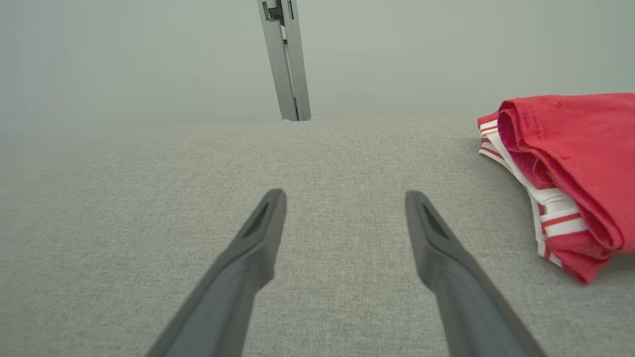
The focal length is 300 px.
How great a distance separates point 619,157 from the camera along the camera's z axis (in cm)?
19.3

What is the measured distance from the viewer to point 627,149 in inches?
7.90

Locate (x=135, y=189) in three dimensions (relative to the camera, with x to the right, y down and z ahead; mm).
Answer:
(-190, 12, 325)

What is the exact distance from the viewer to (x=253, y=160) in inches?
13.65

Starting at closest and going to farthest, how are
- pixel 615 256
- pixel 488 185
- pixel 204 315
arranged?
pixel 204 315
pixel 615 256
pixel 488 185

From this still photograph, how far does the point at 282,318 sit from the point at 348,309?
0.139ft

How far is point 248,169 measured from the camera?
0.329 metres

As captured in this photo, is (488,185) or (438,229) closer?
(438,229)

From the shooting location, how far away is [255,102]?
74.8cm

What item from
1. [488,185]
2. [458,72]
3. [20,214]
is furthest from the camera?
[458,72]

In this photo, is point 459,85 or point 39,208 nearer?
point 39,208

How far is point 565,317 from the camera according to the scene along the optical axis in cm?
16.9

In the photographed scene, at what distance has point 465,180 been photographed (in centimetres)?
27.7

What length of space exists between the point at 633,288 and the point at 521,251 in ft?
0.224

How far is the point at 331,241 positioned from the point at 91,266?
0.629ft

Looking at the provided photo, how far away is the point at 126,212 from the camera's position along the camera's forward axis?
0.295 m

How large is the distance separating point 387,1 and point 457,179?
47.5cm

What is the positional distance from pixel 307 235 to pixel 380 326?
8.8cm

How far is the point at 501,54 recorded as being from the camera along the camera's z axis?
0.620 metres

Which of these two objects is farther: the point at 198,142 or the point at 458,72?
the point at 458,72

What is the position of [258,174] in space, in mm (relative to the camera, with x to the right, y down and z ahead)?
(-61, -4, 320)

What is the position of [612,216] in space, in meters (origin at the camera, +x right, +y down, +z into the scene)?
(0.173, 0.023, 0.163)

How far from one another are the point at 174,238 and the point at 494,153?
0.309 m
